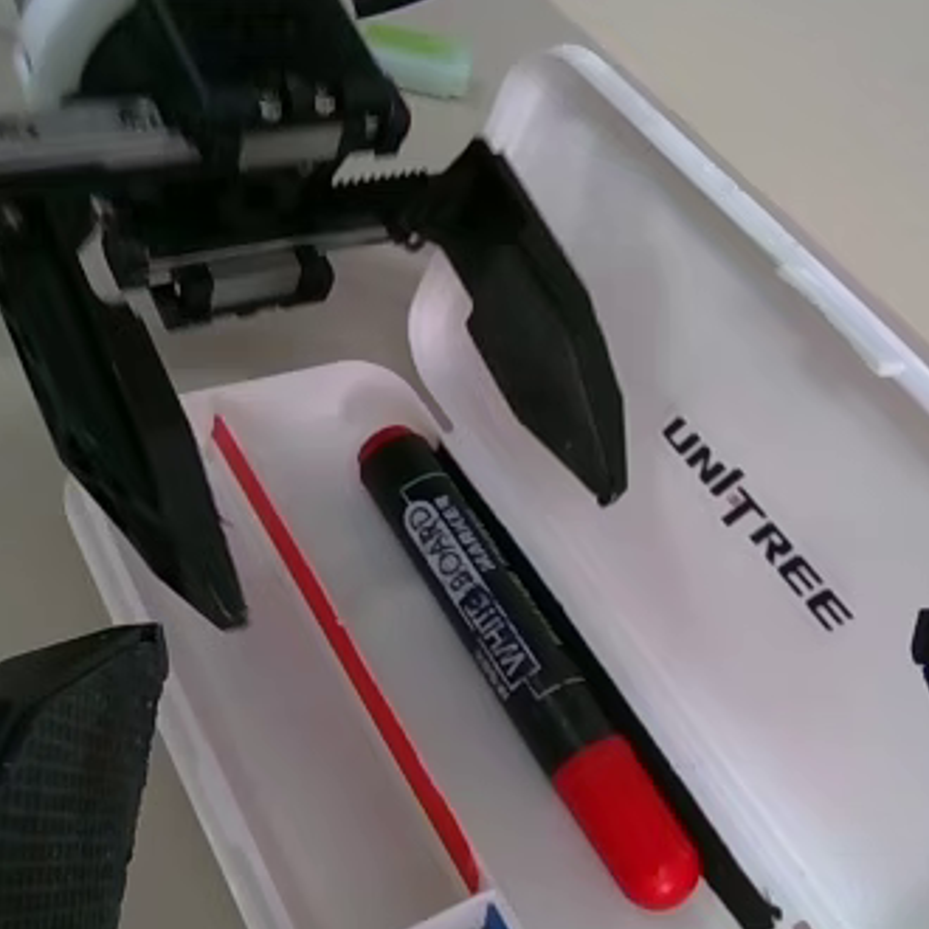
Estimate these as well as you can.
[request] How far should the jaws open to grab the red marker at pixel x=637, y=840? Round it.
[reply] That'd be about 2 centimetres.
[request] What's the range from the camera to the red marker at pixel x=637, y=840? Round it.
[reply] About 22 centimetres.
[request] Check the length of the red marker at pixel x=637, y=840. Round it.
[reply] Around 13 centimetres, longest side.
